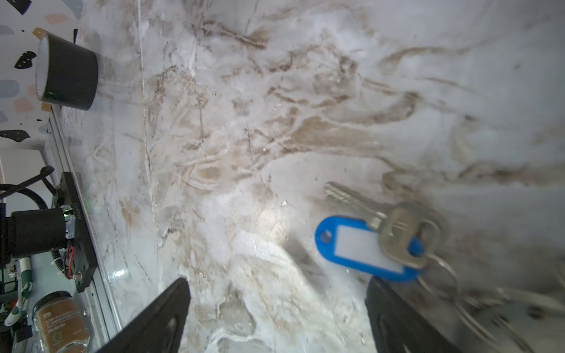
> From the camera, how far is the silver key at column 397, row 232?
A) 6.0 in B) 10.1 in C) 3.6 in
C
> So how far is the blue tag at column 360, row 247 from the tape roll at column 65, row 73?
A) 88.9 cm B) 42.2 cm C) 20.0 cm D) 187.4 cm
B
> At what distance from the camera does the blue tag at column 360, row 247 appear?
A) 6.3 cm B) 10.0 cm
B
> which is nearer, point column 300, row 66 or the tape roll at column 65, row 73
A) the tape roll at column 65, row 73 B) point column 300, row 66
B
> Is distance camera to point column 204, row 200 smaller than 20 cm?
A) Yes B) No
A
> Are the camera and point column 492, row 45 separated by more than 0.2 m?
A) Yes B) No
B
